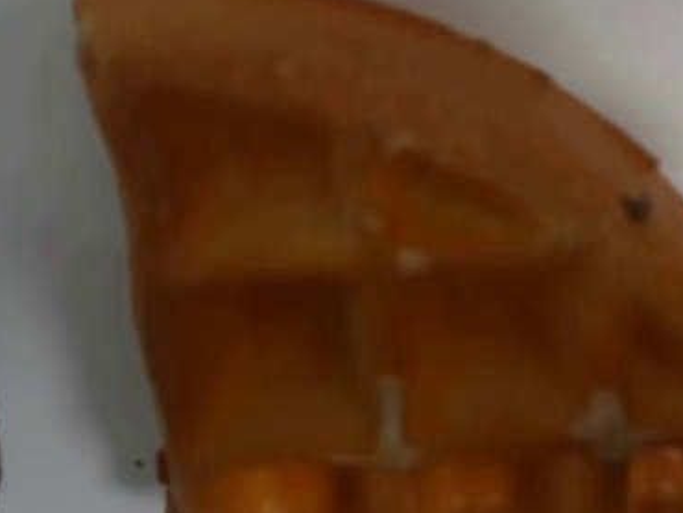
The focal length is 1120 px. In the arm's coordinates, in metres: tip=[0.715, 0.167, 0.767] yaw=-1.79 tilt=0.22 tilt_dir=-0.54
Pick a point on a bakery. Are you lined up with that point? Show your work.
Bakery: pixel (425, 296)
Where the gripper would land: (447, 387)
Offset right in the picture ≈ -0.003 m
Offset up in the picture ≈ 0.015 m
Picture right, in the arm's axes = (cos(yaw), sin(yaw)) = (cos(-1.79), sin(-1.79)) = (-0.217, -0.976)
Picture up, in the arm's axes = (-sin(yaw), cos(yaw)) = (0.976, -0.217)
Move = offset right × picture right + offset up × picture up = -0.003 × (-0.217, -0.976) + 0.015 × (0.976, -0.217) = (0.015, 0.000) m
Target = tip + move = (0.715, 0.167) + (0.015, 0.000) = (0.730, 0.167) m
Distance to move = √(0.015² + 0.000²) = 0.015 m
Lined up (within 0.02 m)? 0.015 < 0.02, so yes
